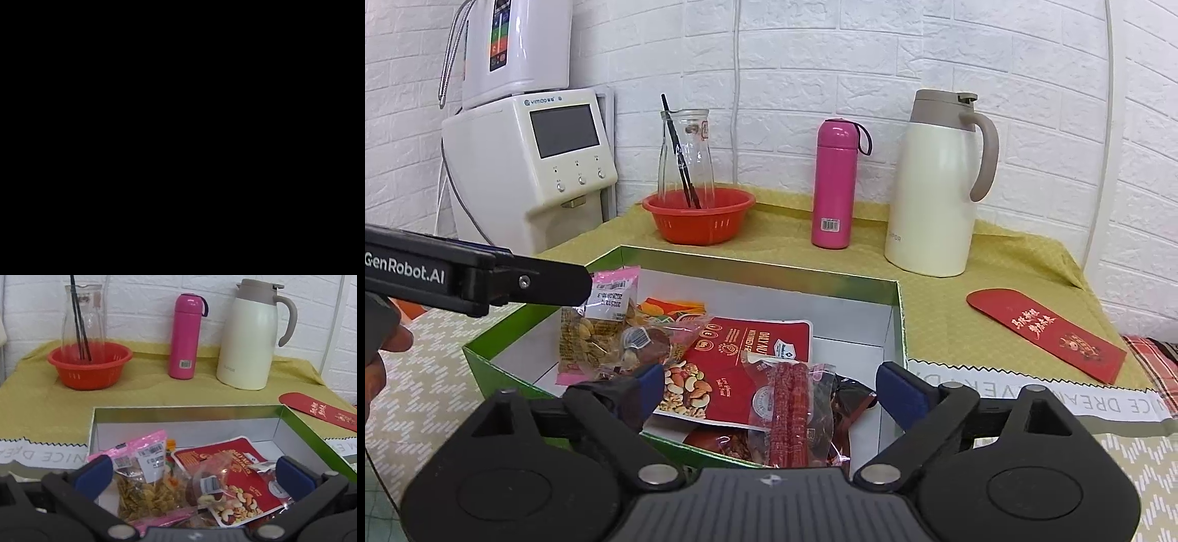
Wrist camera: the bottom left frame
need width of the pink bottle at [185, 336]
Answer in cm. My estimate is 6.2 cm.
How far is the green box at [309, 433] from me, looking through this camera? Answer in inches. Somewhere near 12.8 in.
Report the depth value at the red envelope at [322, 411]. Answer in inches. It's 21.2 in away.
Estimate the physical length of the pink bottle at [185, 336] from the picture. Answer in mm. It comes to about 201 mm.
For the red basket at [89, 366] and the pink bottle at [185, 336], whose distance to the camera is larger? The farther one is the pink bottle.
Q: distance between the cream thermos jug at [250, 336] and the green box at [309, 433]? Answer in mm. About 299 mm apart.
